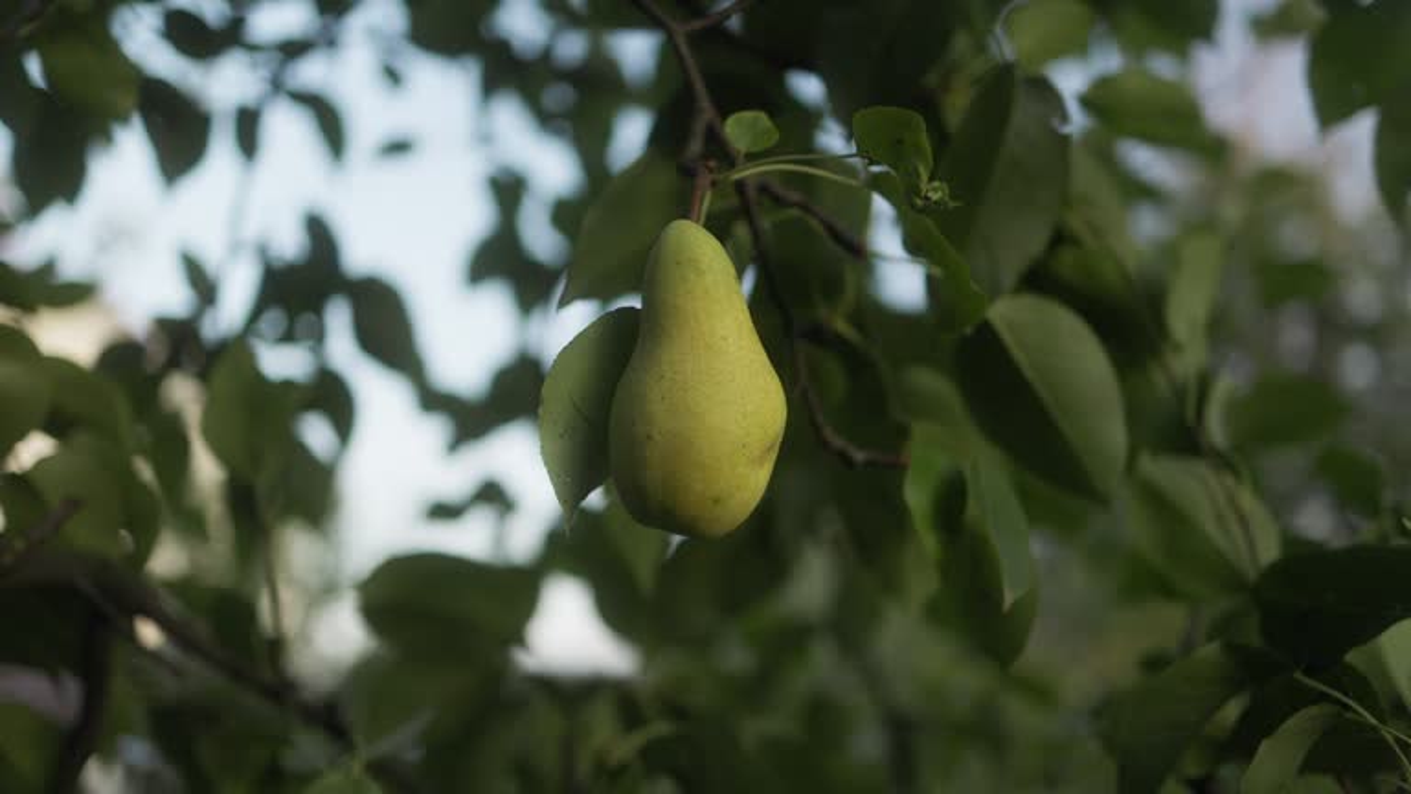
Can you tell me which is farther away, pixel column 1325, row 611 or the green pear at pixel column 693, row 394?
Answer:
pixel column 1325, row 611
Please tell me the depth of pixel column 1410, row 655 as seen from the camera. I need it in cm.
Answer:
56 centimetres
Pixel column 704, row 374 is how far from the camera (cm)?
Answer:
47 centimetres
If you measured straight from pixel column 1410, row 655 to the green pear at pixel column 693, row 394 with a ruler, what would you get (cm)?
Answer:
26 centimetres
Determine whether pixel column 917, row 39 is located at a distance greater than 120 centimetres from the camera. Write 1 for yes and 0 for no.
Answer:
0
